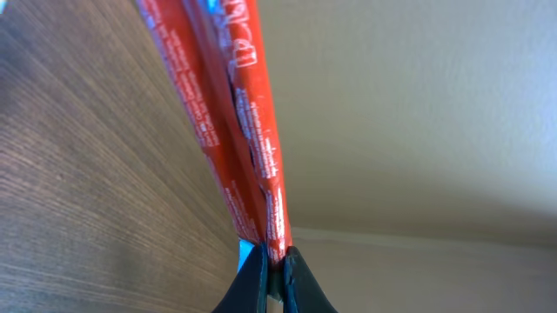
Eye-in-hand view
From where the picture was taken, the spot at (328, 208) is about 22.3 in away.
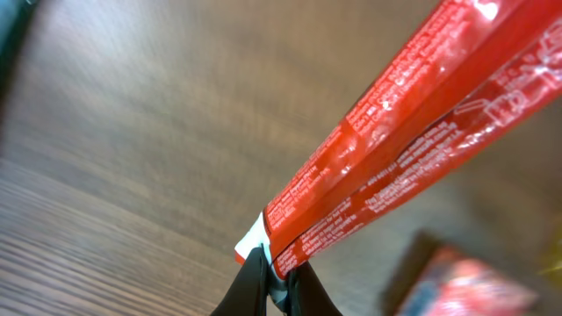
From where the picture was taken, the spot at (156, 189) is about 7.3 in away.
